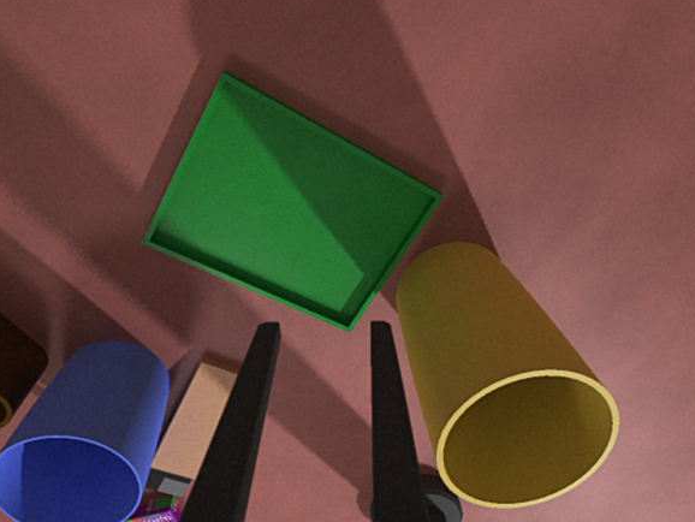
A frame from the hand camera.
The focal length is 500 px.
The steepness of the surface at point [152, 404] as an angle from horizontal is 87°.
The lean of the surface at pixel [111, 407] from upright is 2°.
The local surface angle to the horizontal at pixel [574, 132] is 0°.
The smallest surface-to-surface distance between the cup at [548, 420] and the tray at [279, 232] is 1.2 centimeters.
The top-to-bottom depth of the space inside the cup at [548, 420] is 14.4 centimeters.
